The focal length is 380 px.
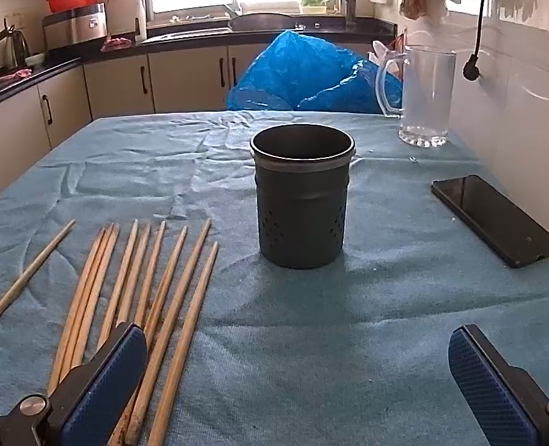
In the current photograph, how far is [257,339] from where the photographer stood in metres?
0.25

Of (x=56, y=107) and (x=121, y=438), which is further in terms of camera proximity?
(x=56, y=107)

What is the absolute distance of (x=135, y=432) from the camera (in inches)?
7.14

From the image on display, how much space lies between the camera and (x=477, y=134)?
0.71 metres

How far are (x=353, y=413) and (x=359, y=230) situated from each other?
0.641ft

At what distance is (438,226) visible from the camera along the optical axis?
1.172 feet

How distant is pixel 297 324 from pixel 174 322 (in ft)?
0.29

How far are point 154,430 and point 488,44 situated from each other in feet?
2.67

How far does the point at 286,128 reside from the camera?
1.039 feet

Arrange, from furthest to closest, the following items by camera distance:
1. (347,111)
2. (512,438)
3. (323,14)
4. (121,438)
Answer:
(323,14), (347,111), (121,438), (512,438)

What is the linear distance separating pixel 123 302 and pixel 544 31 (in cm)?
66.0

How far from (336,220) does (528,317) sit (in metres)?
0.18

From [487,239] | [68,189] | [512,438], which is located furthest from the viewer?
[68,189]

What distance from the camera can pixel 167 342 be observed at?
0.795ft

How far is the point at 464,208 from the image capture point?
37.0 cm

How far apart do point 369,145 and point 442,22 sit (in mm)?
609

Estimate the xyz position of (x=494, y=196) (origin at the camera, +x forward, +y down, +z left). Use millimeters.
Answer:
(382, -31, -255)

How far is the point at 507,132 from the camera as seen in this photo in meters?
0.58

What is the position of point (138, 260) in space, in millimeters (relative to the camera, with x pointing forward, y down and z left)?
(318, 33, 121)

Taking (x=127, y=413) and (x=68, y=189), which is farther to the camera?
(x=68, y=189)

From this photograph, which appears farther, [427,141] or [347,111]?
[347,111]

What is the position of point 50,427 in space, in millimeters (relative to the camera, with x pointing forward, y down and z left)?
(61, 43, 49)

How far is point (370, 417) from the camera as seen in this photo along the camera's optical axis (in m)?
0.19
